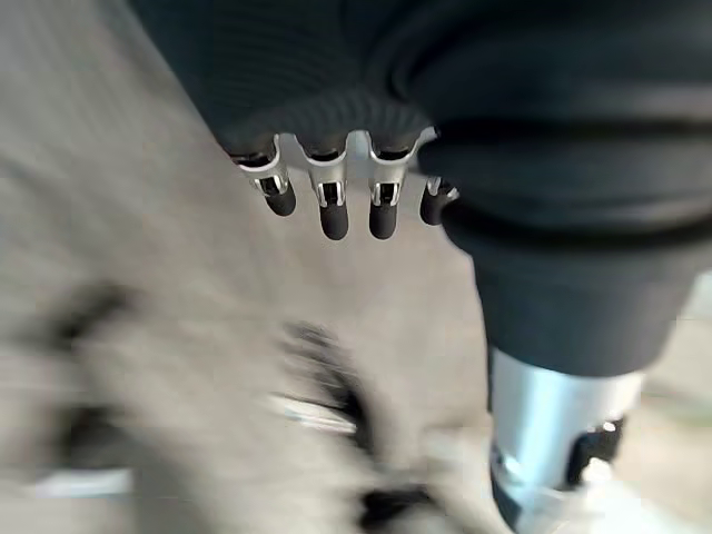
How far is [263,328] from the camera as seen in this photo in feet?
3.03

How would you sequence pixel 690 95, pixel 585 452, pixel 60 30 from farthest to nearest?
1. pixel 60 30
2. pixel 585 452
3. pixel 690 95

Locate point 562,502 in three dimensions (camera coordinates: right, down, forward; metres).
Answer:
(0.041, 0.045, 0.073)

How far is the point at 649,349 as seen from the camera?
5.1 centimetres

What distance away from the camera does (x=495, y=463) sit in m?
0.09

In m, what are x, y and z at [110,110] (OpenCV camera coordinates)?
(-0.386, -0.269, 0.532)

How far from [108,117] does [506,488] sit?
69.2 cm

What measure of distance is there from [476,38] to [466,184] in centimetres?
1.8

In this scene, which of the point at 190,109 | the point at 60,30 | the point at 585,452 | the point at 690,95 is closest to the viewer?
the point at 690,95

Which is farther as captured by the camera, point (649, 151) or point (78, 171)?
point (78, 171)

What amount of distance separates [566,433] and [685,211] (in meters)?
0.04

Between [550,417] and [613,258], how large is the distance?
3.3cm

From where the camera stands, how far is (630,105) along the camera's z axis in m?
0.04

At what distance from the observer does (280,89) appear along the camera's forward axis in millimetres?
61

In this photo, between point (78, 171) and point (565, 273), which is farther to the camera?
point (78, 171)

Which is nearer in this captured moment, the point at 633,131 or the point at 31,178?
the point at 633,131

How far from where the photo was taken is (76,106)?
0.51 meters

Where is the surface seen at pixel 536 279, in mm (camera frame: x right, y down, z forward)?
(24, -1, 49)

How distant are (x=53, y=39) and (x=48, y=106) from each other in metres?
0.09

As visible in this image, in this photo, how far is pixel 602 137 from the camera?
1.59 inches

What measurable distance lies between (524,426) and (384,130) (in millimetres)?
63

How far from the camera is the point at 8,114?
1.524 feet

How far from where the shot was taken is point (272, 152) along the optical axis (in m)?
0.10
